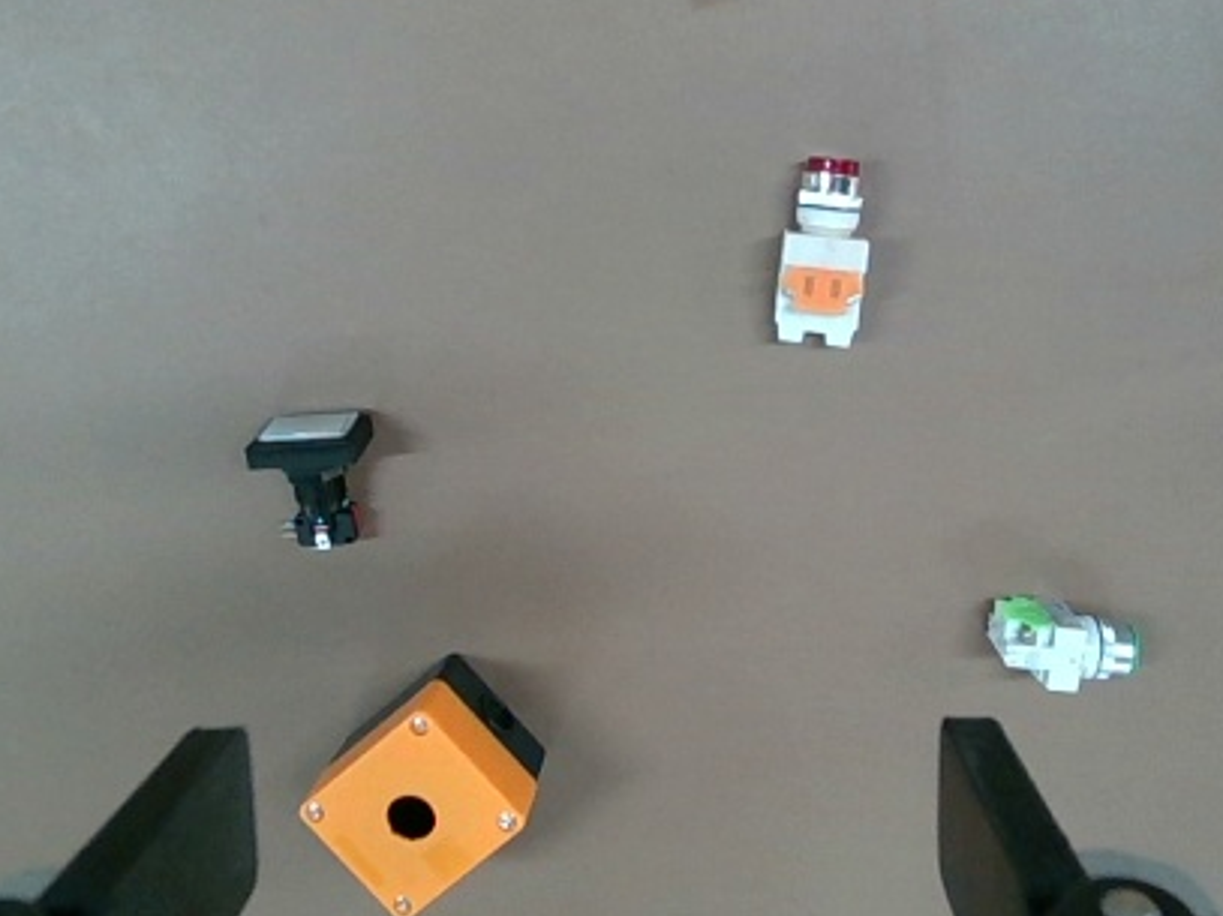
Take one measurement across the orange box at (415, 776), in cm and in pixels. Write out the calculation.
Actual size: about 7.7 cm
Edges: (370, 725), (488, 857)
Size in the image = sqrt((488 - 370)^2 + (857 - 725)^2) = 177 px
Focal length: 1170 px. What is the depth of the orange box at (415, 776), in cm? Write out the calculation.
Depth = focal length * actual size / size in the image = 1170 * 7.7 / 177 = 50.9 cm
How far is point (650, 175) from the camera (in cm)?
53.2
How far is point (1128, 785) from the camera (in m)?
0.564
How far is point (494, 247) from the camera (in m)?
0.539
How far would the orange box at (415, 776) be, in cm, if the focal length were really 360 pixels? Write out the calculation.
Depth = focal length * actual size / size in the image = 360 * 7.7 / 177 = 15.7 cm
